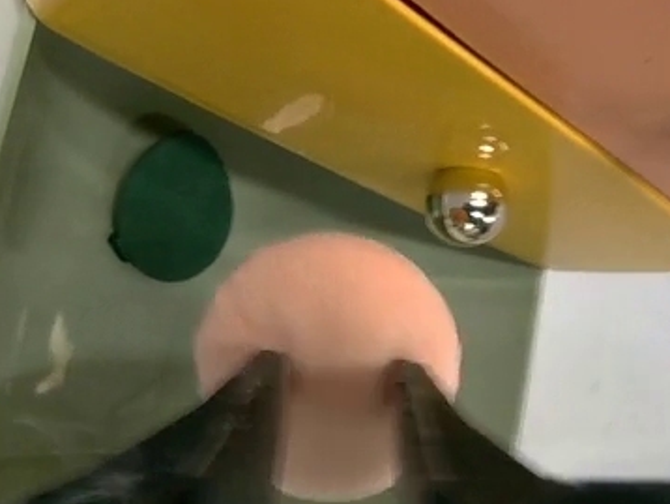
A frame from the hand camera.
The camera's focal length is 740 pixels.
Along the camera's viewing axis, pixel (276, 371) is 0.136 m out.
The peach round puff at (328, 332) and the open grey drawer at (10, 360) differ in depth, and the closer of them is the peach round puff.
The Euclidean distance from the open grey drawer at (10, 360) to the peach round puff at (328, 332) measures 0.124 m.
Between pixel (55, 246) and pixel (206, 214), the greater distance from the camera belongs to pixel (206, 214).
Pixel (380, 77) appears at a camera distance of 0.155 m.
